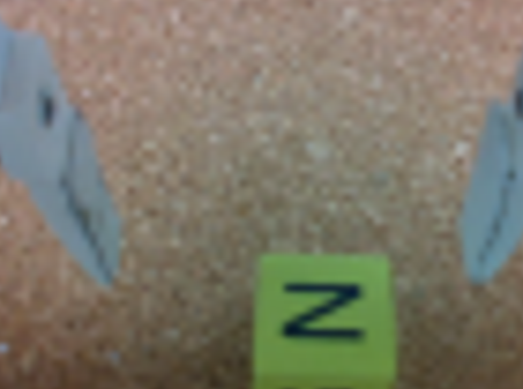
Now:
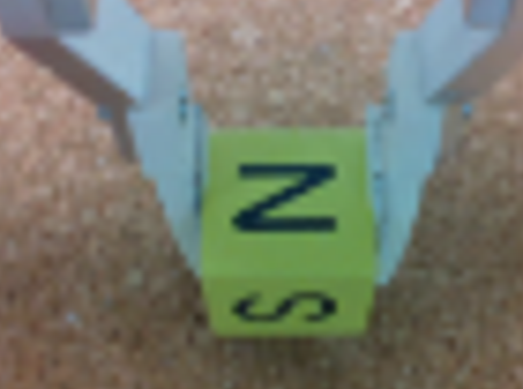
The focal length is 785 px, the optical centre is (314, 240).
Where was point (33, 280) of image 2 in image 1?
[91, 317]
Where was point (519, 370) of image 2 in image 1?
out of view
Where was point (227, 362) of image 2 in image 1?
out of view
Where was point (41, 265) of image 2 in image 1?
[100, 306]
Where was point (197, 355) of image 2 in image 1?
out of view
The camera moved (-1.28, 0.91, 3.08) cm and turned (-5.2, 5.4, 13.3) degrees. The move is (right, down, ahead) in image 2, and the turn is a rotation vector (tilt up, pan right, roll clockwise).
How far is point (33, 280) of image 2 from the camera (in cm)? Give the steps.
Match in image 1: (91, 317)
Lens distortion: small
Without the rotation = (91, 317) rotated by (5.2, -5.4, -13.3) degrees = (28, 306)
Disparity in y = 306 − 280 = 26 px
Pixels from centre = 306 − 240 = 66 px
Depth = (focal length × move down − pixels from centre × move ahead) ÷ disparity = (785 × 0.91 − 66 × 3.08) ÷ 26 = (714.35 − 203.28) ÷ 26 = 511.07 ÷ 26 = 19.7 cm
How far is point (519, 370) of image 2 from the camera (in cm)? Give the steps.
Match in image 1: out of view, so can't triangulate
Depth by eye ≈ 18.7 cm
